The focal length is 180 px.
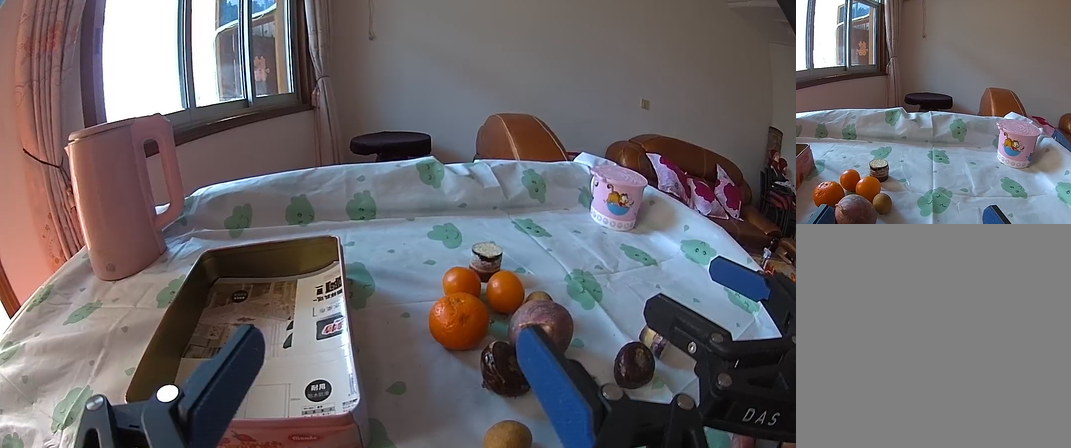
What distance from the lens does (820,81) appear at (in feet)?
4.462

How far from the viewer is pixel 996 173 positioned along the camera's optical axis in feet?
1.074

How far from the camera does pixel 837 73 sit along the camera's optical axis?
1654 millimetres

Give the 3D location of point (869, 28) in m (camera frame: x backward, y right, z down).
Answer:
(-2.151, -0.803, -1.184)

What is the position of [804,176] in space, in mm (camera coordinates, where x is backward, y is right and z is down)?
(-246, -231, 104)

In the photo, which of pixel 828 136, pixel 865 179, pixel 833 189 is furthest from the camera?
pixel 828 136

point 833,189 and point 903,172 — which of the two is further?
point 903,172

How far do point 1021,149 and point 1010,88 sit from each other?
2.219 m

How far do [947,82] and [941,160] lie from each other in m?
2.253

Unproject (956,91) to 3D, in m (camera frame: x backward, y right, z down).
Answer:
(-2.540, 0.321, -0.297)

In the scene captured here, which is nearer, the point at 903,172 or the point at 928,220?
the point at 928,220

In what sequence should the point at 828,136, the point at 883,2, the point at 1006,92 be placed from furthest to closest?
the point at 883,2, the point at 1006,92, the point at 828,136

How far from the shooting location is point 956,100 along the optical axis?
2.565 metres

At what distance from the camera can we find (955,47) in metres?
2.422

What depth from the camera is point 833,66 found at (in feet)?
5.254

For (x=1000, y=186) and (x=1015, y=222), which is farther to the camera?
(x=1000, y=186)

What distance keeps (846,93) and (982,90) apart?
1.728 m

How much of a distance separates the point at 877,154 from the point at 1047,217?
34.9cm

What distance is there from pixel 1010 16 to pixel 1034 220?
2.626 m

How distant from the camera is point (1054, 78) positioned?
210.1cm

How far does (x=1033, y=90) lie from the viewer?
2237 millimetres

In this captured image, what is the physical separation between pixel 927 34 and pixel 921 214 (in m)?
2.606

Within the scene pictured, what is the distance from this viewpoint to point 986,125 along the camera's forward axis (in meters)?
0.469
